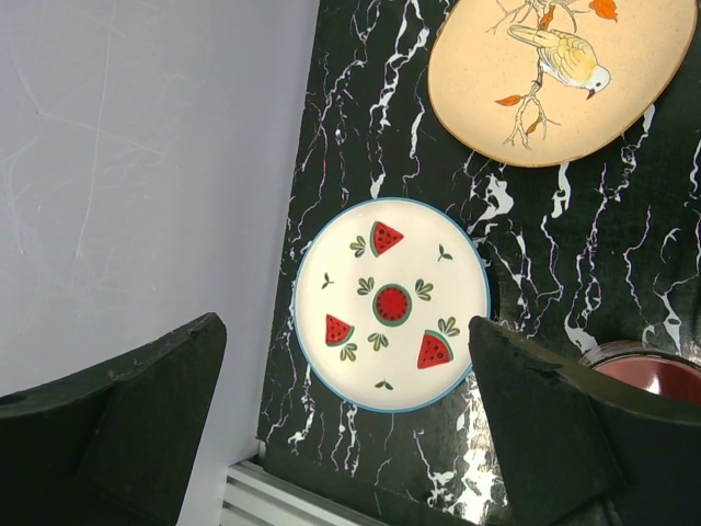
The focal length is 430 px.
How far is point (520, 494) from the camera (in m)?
0.10
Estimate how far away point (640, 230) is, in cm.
33.4
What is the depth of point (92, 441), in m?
0.07
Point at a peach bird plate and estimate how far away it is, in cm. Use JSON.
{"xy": [539, 81], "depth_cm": 37.4}
